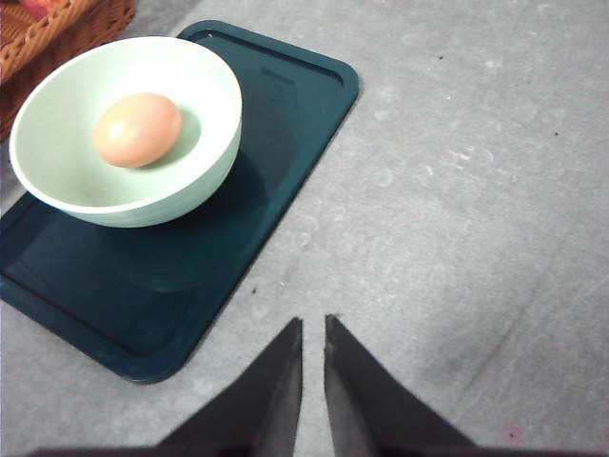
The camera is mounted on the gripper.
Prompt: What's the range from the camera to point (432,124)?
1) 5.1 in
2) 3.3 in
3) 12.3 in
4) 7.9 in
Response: 3

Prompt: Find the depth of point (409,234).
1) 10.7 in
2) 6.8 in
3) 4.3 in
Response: 1

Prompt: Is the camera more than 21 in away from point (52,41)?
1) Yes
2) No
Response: 2

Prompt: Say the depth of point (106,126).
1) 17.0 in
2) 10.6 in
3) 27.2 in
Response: 2

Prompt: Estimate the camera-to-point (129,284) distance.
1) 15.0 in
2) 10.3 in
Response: 2

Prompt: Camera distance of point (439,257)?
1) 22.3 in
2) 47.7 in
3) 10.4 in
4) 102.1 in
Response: 3

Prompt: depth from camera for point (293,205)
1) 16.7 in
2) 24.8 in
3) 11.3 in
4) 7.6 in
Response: 3

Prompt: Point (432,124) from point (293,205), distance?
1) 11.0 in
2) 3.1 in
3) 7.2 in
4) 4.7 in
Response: 4

